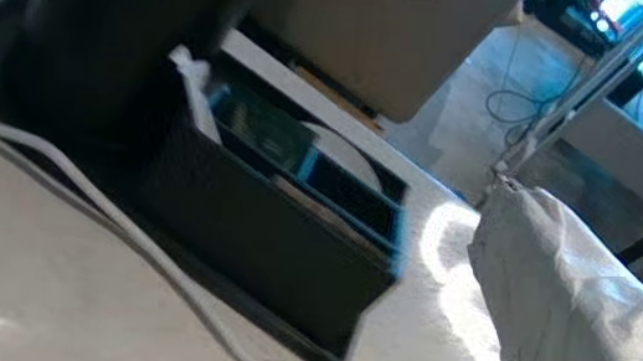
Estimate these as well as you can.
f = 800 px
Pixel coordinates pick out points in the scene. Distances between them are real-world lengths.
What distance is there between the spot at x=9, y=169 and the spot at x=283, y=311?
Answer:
0.205m
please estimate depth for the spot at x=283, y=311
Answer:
0.521m
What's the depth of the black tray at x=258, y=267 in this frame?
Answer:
0.510m
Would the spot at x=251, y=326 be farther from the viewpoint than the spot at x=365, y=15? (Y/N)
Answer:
N
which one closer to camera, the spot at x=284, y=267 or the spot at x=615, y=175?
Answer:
The spot at x=284, y=267
